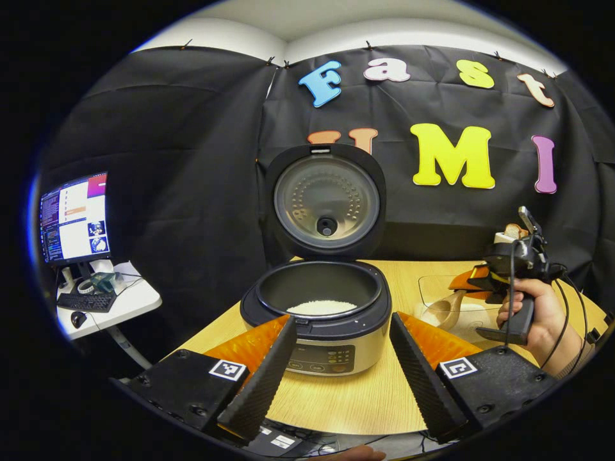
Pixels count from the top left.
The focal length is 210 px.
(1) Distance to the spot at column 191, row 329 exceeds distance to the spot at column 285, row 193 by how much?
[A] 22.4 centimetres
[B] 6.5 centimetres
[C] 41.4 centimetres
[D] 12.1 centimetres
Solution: [C] 41.4 centimetres
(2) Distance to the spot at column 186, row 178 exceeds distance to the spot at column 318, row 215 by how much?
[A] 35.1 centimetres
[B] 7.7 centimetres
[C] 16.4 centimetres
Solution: [A] 35.1 centimetres
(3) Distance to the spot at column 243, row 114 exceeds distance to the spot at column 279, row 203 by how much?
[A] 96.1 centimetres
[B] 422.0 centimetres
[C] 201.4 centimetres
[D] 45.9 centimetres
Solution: [D] 45.9 centimetres
